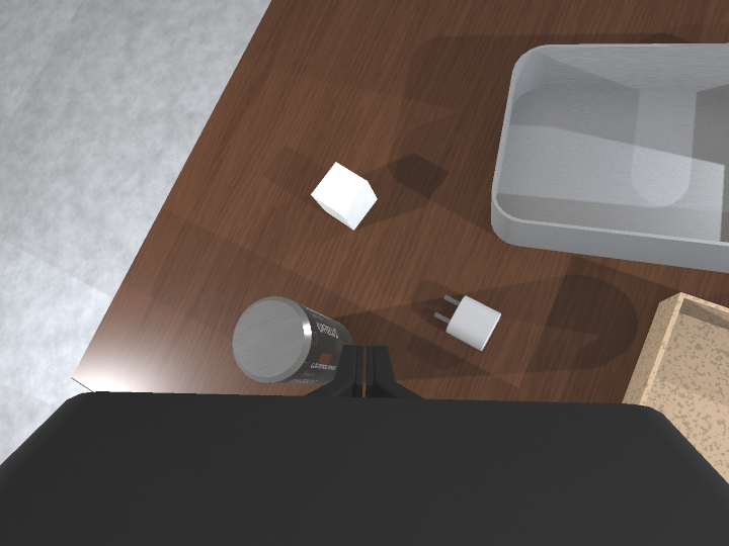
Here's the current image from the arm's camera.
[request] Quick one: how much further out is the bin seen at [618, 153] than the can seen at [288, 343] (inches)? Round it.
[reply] Approximately 4 inches.
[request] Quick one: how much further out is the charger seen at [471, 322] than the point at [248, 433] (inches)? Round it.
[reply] Approximately 12 inches.
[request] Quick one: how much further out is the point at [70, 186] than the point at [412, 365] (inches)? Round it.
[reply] Approximately 44 inches.
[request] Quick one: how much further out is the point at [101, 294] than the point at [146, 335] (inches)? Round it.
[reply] Approximately 34 inches.
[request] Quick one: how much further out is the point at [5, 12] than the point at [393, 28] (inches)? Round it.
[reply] Approximately 55 inches.
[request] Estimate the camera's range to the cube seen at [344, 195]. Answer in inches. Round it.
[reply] The camera is 17 inches from the cube seen at [344, 195].
